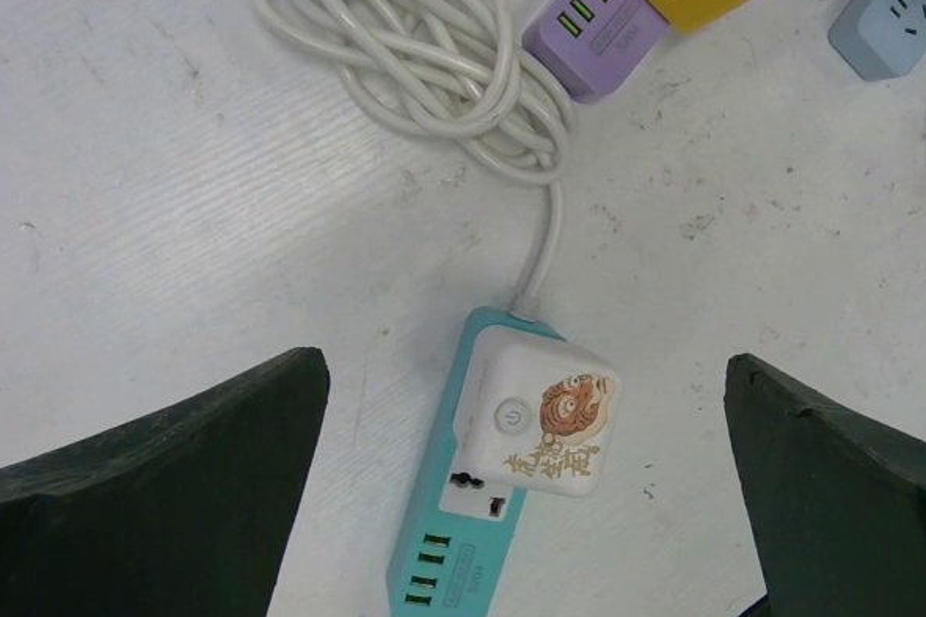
lateral correction for the teal strip at <459, 564>: left
gripper advance needed to reach the teal strip at <459, 564>: 2.4 centimetres
the white cube adapter at <537, 415> distance along gripper axis: 5.0 centimetres
